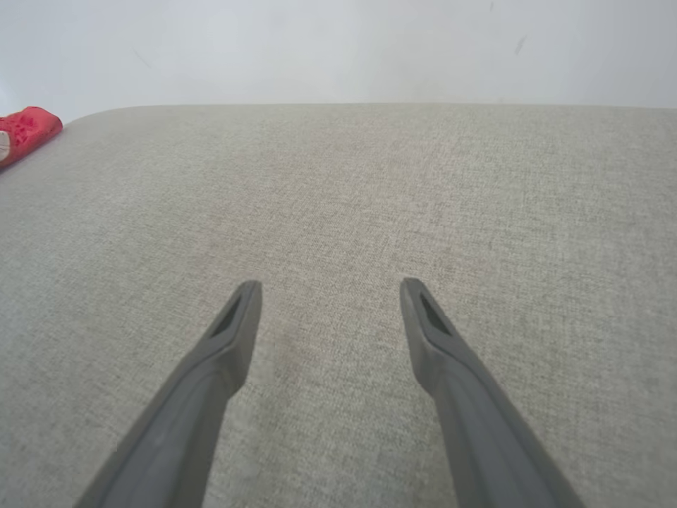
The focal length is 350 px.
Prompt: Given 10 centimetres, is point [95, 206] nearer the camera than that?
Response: no

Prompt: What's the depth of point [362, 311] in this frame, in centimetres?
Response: 13.1 centimetres

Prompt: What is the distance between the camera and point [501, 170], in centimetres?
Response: 18.7 centimetres

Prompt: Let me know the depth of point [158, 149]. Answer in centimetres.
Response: 31.3 centimetres

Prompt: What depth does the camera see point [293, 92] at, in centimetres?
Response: 54.0 centimetres

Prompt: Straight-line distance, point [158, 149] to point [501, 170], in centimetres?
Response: 28.2 centimetres

